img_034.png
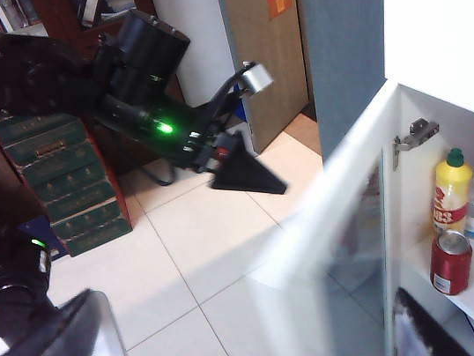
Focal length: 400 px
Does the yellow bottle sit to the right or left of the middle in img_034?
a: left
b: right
b: right
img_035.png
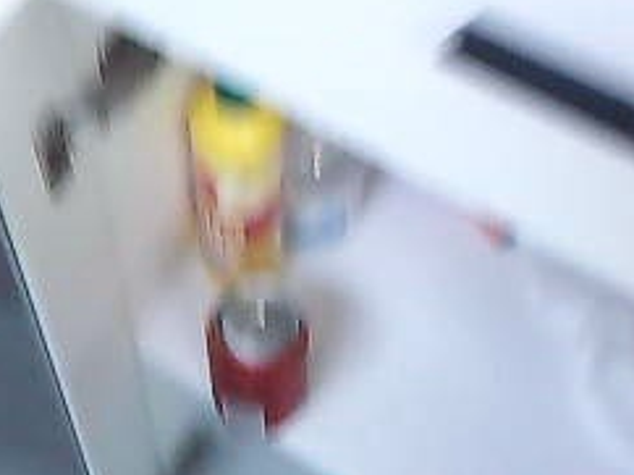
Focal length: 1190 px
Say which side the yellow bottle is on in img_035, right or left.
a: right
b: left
b: left
